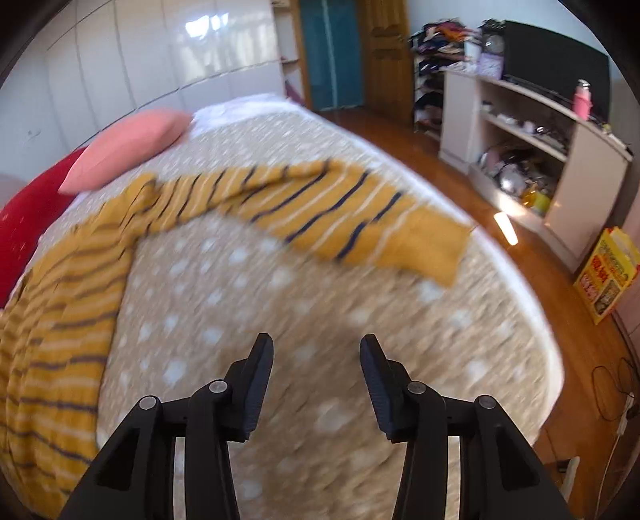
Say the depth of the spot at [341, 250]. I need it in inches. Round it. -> The camera is 7 in from the spot at [341, 250].
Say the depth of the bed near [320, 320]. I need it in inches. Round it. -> The camera is 6 in from the bed near [320, 320].
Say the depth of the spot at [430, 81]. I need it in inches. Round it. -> The camera is 51 in from the spot at [430, 81].
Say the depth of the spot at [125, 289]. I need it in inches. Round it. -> The camera is 7 in from the spot at [125, 289].
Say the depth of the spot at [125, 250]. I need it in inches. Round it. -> The camera is 8 in from the spot at [125, 250].
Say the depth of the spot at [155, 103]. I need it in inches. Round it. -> The camera is 50 in from the spot at [155, 103].
